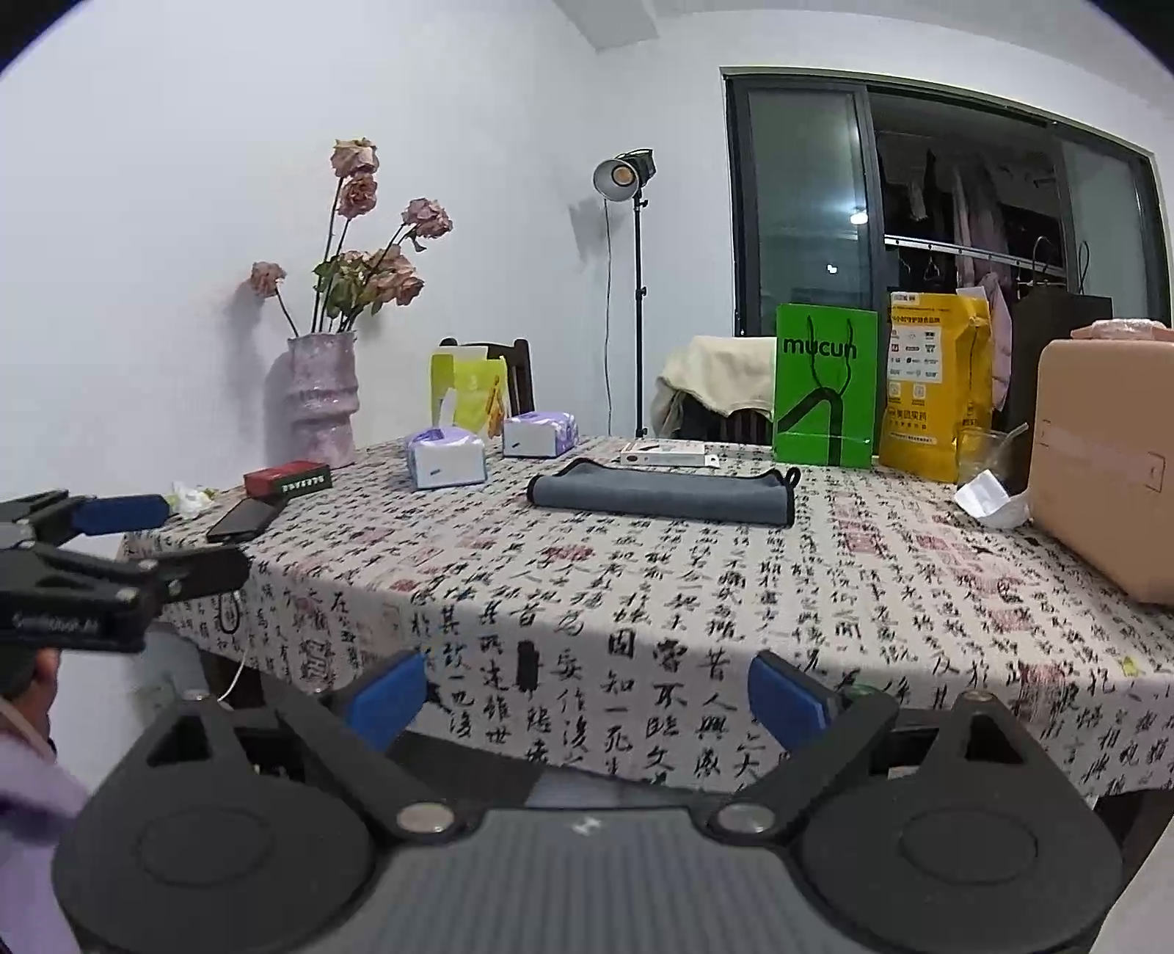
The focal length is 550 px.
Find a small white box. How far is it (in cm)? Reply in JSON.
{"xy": [442, 455], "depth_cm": 69.9}
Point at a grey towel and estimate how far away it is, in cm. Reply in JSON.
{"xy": [585, 485], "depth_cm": 59.9}
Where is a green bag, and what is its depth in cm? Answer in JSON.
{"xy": [825, 365], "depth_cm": 80.8}
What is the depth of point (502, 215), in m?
1.468
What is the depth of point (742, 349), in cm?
165.3
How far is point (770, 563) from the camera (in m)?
0.445
